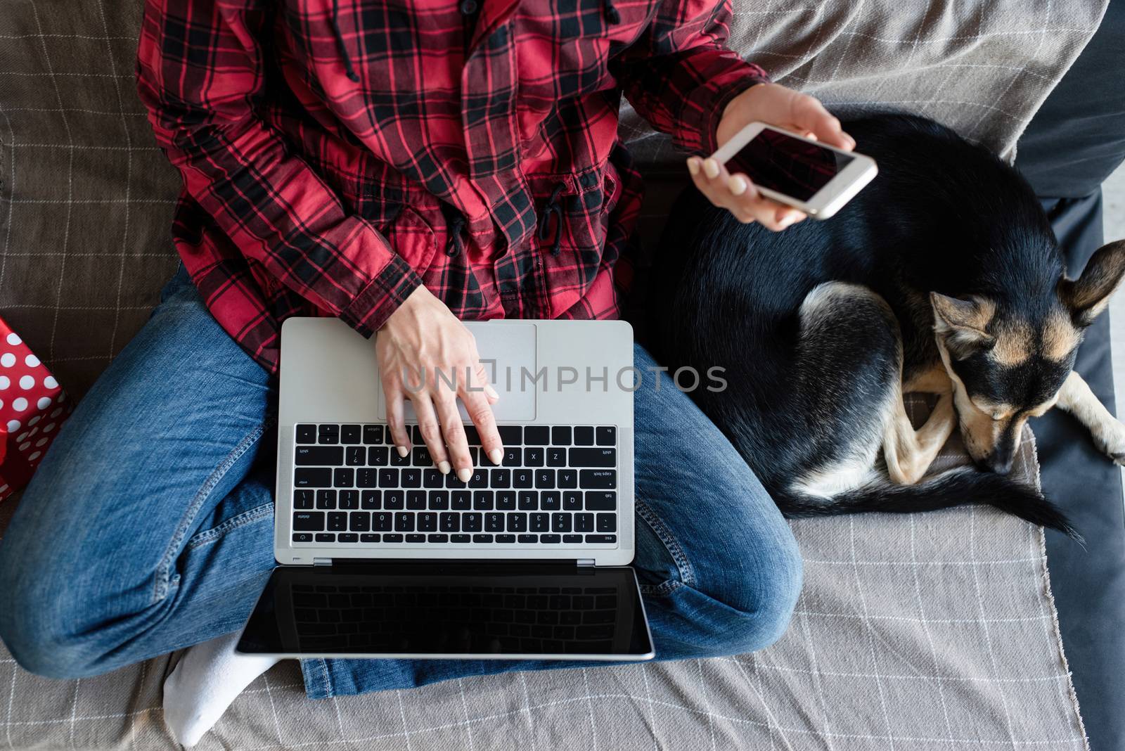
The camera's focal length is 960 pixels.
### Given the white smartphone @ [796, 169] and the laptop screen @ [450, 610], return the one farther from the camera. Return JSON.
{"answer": "laptop screen"}

